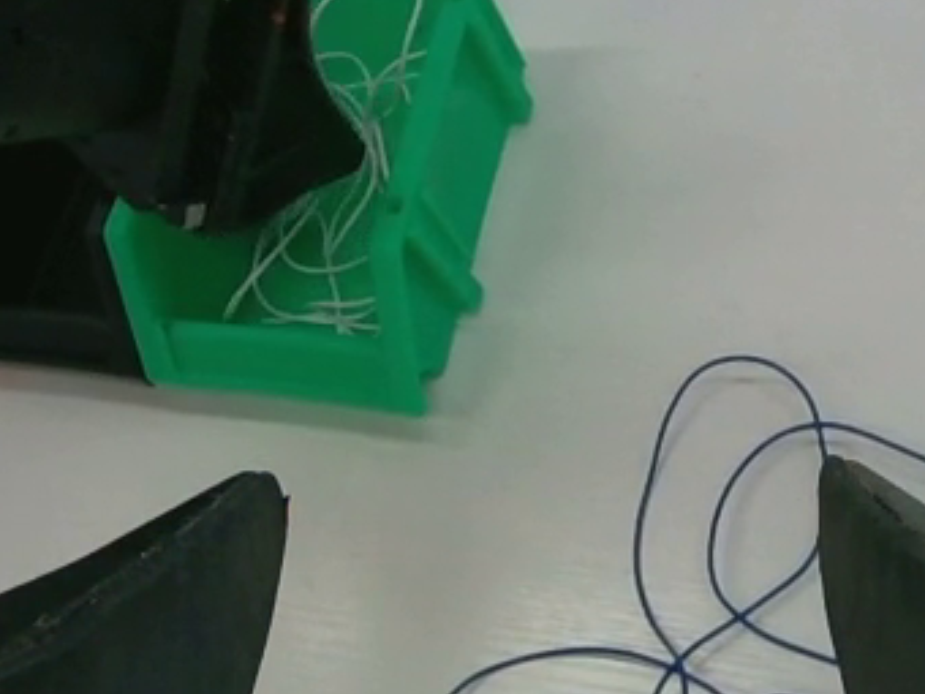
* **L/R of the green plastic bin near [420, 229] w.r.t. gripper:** left
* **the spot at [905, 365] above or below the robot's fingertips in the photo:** above
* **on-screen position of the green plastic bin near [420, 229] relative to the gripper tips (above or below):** above
